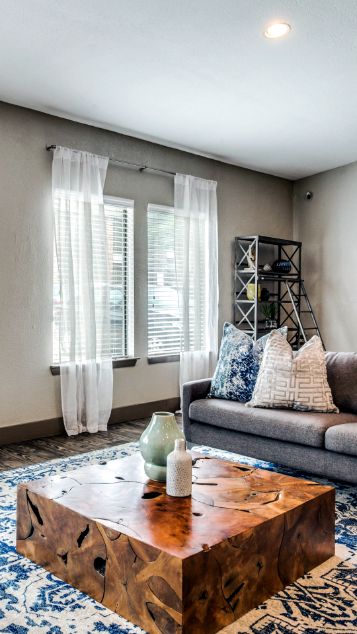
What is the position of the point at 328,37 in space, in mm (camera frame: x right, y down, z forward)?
(943, -1750, 3139)

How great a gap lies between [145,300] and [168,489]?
3156 mm

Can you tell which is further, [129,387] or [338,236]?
[338,236]

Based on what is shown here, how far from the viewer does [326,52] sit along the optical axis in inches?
130

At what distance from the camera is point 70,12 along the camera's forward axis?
284cm

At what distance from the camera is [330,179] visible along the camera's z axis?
19.8ft

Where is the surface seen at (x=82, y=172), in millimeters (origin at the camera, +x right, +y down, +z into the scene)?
(-840, -1271, 4406)

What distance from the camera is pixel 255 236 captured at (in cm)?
555

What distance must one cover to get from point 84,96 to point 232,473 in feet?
10.2

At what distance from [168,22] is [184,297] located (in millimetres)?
2673

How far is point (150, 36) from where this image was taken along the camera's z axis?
3100 millimetres

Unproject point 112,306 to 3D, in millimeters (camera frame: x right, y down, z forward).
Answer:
(-626, -98, 4770)

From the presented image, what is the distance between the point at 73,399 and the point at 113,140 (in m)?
2.43

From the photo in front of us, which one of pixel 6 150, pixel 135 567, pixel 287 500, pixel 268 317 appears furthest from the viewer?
pixel 268 317

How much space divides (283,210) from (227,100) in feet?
8.49

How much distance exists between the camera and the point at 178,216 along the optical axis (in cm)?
516

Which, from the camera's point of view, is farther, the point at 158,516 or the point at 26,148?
the point at 26,148

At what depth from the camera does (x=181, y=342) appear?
5.14 metres

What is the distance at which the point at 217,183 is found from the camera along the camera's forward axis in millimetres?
5566

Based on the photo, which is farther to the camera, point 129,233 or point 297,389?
point 129,233

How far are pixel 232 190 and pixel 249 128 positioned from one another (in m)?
1.17

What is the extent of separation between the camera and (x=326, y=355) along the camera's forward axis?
11.3 feet

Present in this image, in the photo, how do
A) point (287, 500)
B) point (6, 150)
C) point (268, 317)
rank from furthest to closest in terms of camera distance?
point (268, 317)
point (6, 150)
point (287, 500)
